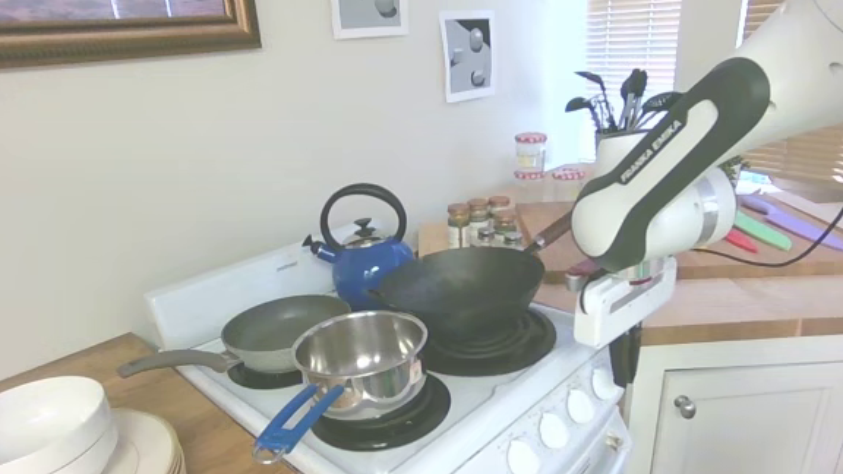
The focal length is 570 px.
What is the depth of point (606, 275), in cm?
71.1
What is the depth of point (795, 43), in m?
0.423
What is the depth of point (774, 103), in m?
0.436
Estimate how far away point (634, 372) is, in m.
0.796
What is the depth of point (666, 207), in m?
0.537
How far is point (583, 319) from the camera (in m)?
0.706
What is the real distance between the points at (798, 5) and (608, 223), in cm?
23.0
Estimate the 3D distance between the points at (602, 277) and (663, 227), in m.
0.142
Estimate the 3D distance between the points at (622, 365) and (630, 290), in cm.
11.7
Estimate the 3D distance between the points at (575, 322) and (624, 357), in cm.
11.5
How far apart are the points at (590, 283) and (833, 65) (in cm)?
33.8
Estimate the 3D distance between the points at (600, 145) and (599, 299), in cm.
18.6
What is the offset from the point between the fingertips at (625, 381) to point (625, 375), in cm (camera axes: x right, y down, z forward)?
-0.7, -1.2, -1.8
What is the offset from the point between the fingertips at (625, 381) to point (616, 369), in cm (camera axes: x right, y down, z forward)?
-1.6, -1.8, -1.1
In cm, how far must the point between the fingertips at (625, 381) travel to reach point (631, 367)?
2.9
